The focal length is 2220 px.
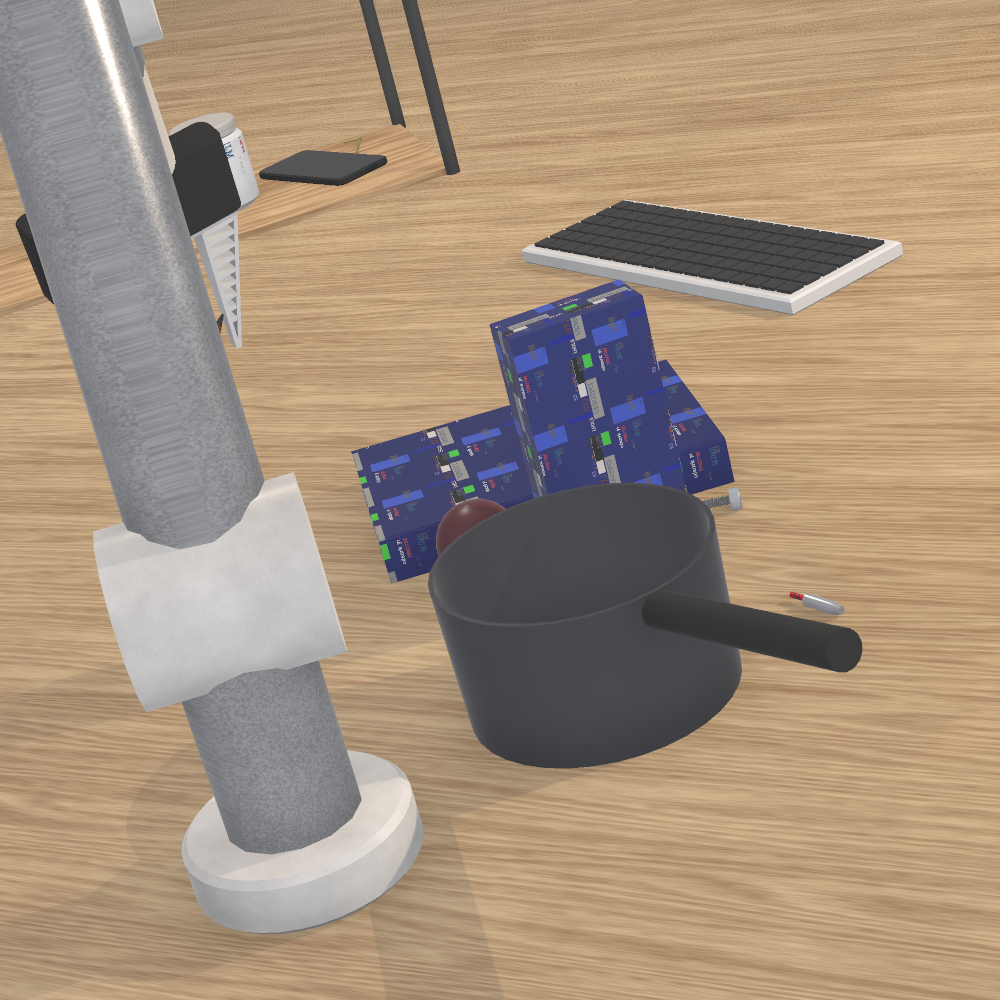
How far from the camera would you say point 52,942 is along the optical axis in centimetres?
121.9

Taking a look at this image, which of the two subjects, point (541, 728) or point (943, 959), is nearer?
point (943, 959)

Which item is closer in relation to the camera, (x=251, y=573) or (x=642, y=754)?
(x=251, y=573)

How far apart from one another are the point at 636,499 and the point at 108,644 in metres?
0.416

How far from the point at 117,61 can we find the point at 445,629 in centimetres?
37.3

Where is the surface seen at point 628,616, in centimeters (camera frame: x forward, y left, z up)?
(121.1, -7.0, -6.4)

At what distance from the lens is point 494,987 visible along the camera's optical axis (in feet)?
3.572

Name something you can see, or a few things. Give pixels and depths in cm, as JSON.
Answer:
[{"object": "plug", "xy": [819, 603], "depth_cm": 134.1}, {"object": "keyboard", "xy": [714, 255], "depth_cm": 191.3}]

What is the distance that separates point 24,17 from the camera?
1.073 m

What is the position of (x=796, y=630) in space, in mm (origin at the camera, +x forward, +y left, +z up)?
(1090, -146, -64)

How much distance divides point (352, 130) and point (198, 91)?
0.472 m

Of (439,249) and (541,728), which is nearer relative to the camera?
(541,728)

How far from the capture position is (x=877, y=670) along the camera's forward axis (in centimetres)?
126.9

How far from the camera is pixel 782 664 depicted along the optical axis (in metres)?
1.300

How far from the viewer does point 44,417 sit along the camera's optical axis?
1.995 meters

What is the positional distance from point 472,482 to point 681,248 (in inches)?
18.70

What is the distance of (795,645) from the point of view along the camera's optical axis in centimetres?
108.7

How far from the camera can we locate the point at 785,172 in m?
2.121
